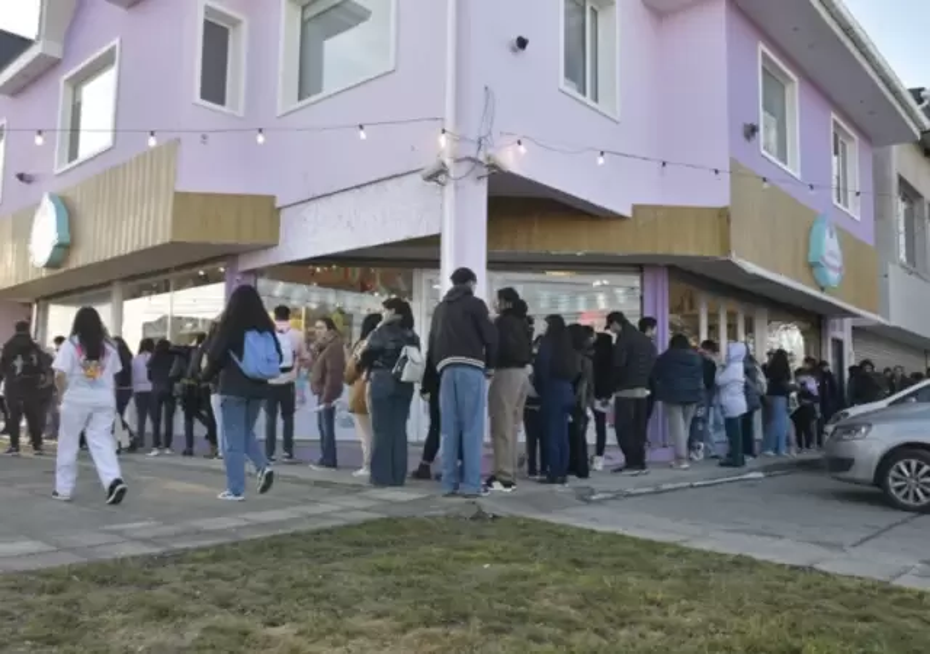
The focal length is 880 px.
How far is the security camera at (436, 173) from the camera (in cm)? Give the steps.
Edge pixels: (420, 172), (449, 172)
Physical span: about 29.5 cm
Span in pixels = 449 - 420 = 29 px
Depth = focal length * physical span / span in pixels = 880 * 29.5 / 29 = 895.2 cm
